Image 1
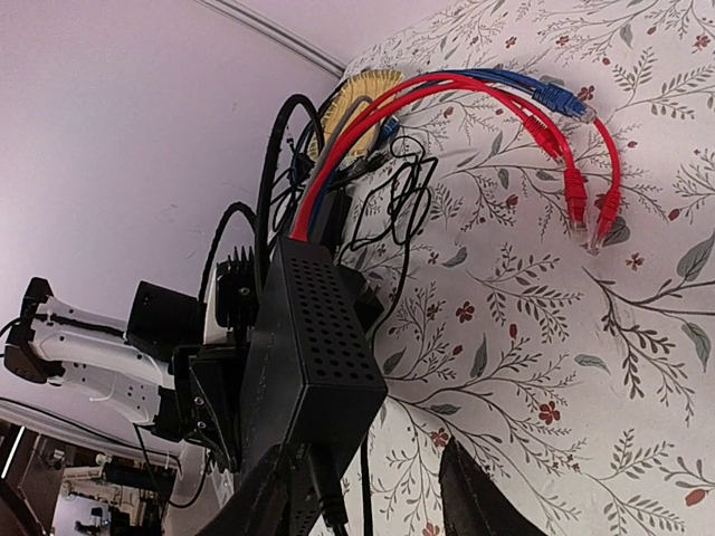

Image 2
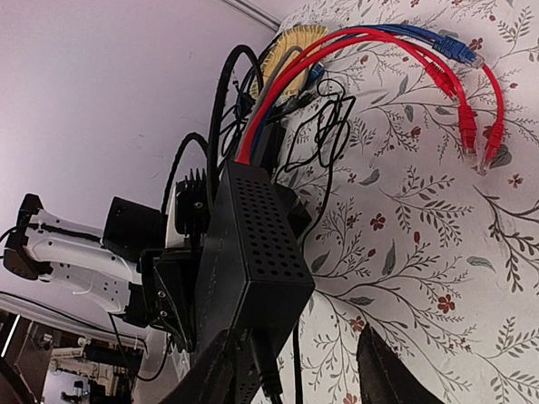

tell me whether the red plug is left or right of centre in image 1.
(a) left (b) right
(b)
